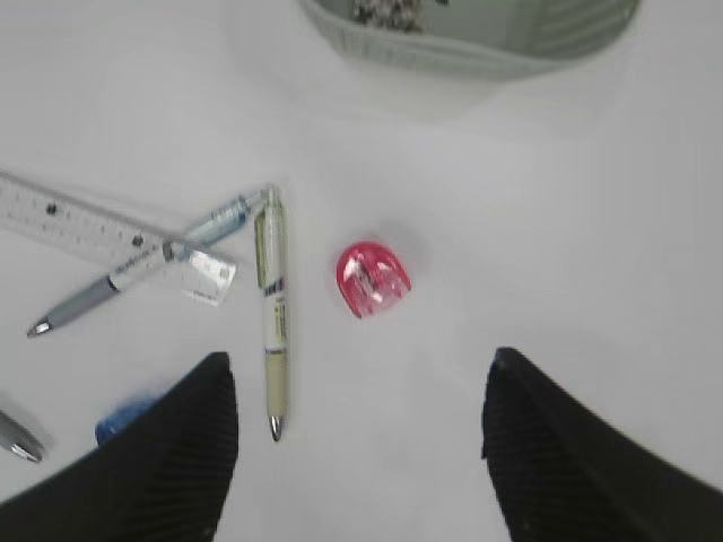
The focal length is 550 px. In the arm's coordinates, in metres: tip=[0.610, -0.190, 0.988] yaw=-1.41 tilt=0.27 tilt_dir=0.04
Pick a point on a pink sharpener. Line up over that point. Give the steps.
Pink sharpener: at (373, 279)
Spot straight below the gripper: (340, 240)
Offset right in the image ≈ 0.017 m
Offset up in the image ≈ -0.019 m
Image right, in the arm's axes = (cos(yaw), sin(yaw)) = (cos(-1.41), sin(-1.41)) = (0.160, -0.987)
Image up, in the arm's axes = (-sin(yaw), cos(yaw)) = (0.987, 0.160)
Move = offset right × image right + offset up × image up = 0.017 × (0.160, -0.987) + (-0.019) × (0.987, 0.160) = (-0.016, -0.020) m
Target = tip + move = (0.610, -0.190) + (-0.016, -0.020) = (0.594, -0.210) m
Distance to move = √((-0.016)² + (-0.020)²) = 0.026 m
Lined up already (within 0.02 m)? 0.026 ≥ 0.02, so no
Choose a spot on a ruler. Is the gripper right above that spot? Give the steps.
Ruler: at (107, 237)
Spot straight below the gripper: (340, 240)
Offset right in the image ≈ -0.127 m
Offset up in the image ≈ 0.003 m
Image right, in the arm's axes = (cos(yaw), sin(yaw)) = (cos(-1.41), sin(-1.41)) = (0.160, -0.987)
Image up, in the arm's axes = (-sin(yaw), cos(yaw)) = (0.987, 0.160)
Move = offset right × image right + offset up × image up = -0.127 × (0.160, -0.987) + 0.003 × (0.987, 0.160) = (-0.017, 0.126) m
Target = tip + move = (0.610, -0.190) + (-0.017, 0.126) = (0.593, -0.064) m
Distance to move = √((-0.017)² + 0.126²) = 0.127 m
Lined up (within 0.02 m)? 0.127 ≥ 0.02, so no
